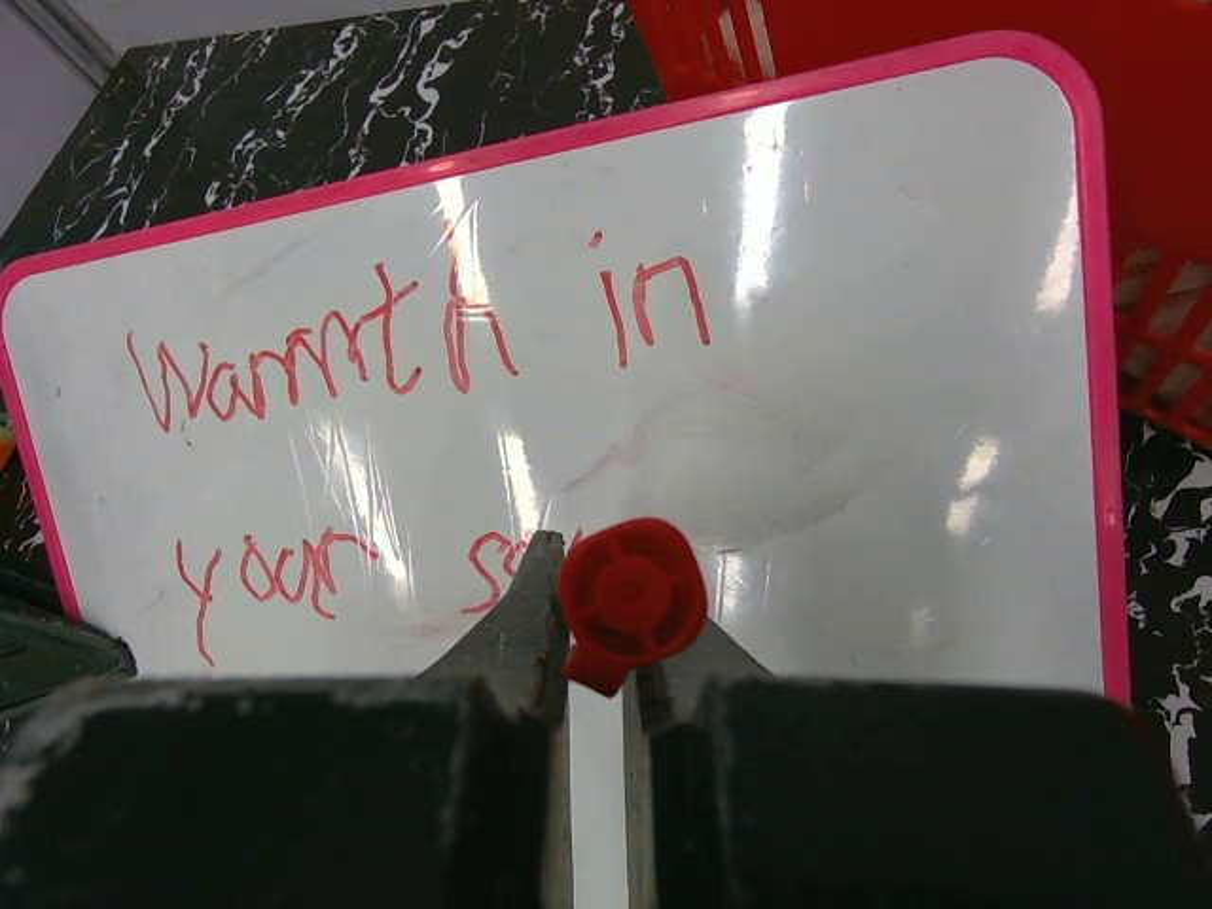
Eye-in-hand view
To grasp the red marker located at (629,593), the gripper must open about 0.015 metres.
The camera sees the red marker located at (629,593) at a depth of 0.078 metres.
